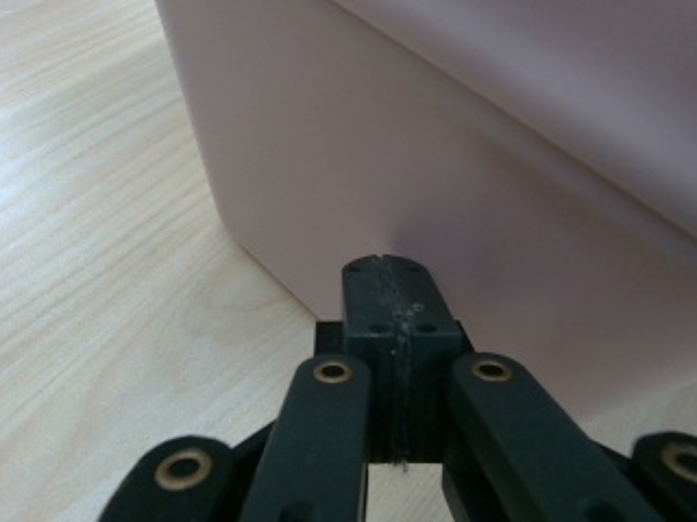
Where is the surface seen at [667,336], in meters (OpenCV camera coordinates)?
(0.055, 0.013, 0.081)

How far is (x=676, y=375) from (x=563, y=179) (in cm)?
4.4

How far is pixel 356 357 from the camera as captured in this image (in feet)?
0.255

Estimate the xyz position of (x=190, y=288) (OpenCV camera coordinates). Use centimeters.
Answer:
(-6.2, 1.1, 18.5)

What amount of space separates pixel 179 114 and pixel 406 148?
18.7cm

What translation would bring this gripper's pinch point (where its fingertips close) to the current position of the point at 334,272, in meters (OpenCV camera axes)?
(-0.014, -0.003, 0.035)

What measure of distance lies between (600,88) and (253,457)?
0.068 meters

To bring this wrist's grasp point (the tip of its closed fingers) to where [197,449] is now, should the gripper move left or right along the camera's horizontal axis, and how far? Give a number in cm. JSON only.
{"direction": "left", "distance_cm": 2.8}

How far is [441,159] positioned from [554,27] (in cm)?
2.9

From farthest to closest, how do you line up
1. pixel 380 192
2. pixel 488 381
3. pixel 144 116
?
pixel 144 116
pixel 380 192
pixel 488 381

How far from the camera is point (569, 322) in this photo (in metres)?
0.081

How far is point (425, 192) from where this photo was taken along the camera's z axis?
9.1cm

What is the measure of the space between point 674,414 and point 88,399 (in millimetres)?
209

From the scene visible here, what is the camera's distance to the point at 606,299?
8.5 cm

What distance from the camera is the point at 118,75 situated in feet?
0.801

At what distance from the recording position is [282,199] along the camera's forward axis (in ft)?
0.447

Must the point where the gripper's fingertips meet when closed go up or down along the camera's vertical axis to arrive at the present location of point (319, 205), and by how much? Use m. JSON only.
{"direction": "up", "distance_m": 0.020}

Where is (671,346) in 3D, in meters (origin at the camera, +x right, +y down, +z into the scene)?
(0.056, 0.015, 0.082)

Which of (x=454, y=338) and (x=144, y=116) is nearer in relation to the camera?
(x=454, y=338)

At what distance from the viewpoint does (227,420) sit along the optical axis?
0.525 feet

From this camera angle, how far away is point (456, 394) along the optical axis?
7.0cm

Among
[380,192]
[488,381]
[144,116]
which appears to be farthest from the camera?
[144,116]

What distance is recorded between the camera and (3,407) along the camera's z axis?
0.510 ft

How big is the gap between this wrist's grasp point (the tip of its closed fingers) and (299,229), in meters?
0.042

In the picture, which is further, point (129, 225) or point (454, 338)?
point (129, 225)

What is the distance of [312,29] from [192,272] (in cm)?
13.2

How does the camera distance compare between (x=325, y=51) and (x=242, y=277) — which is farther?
(x=242, y=277)
